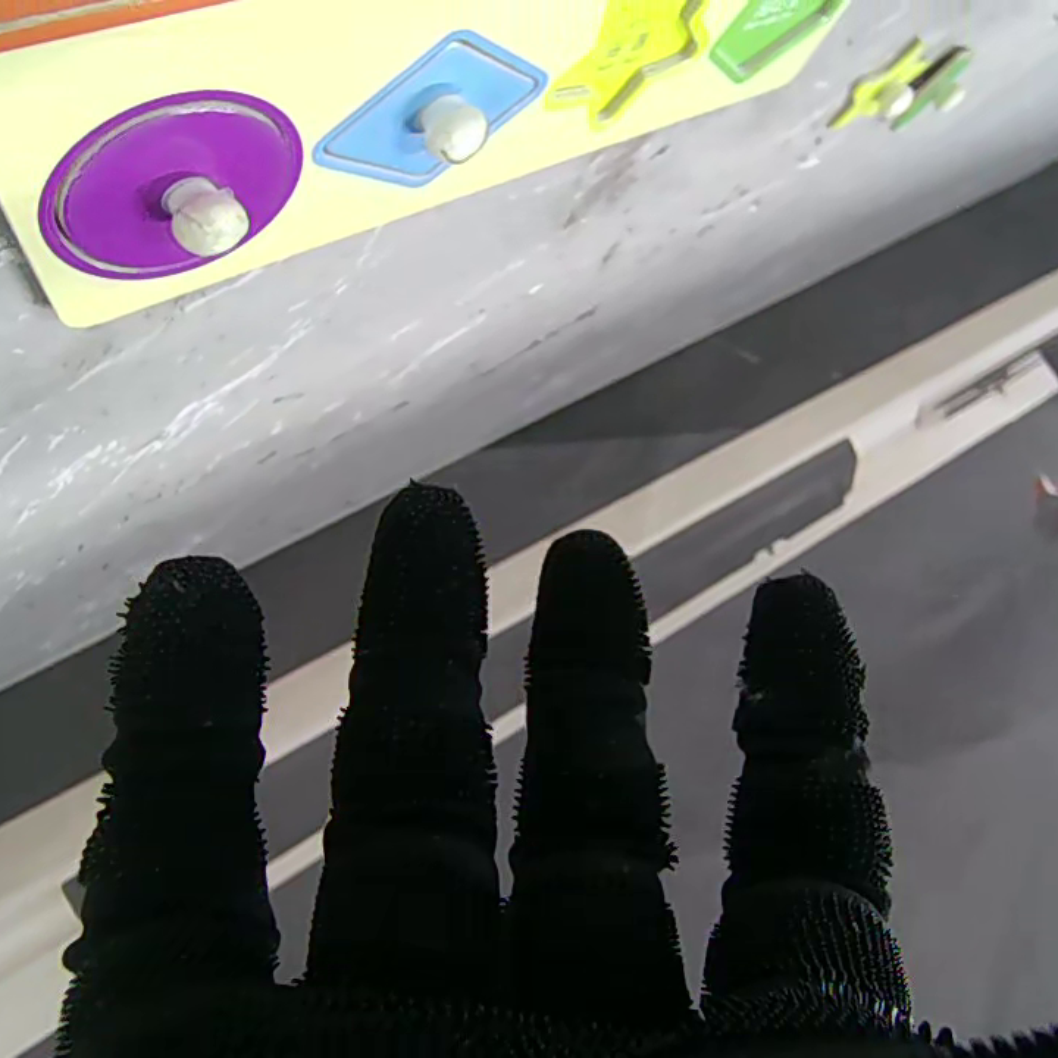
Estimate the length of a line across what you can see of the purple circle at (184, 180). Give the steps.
True size ≈ 4.8 cm
Endpoints: (42, 228), (300, 142)
Size in pixels = sqrt((300 - 42)^2 + (228 - 142)^2) = 272 px
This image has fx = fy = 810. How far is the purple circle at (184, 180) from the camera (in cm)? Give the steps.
Depth = focal length * true size / size in pixels = 810 * 4.8 / 272 = 14.3 cm
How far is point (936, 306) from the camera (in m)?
0.694
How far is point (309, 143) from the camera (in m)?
0.158
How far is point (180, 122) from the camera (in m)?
0.134
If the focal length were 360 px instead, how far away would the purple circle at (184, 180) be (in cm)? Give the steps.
Depth = focal length * true size / size in pixels = 360 * 4.8 / 272 = 6.4 cm
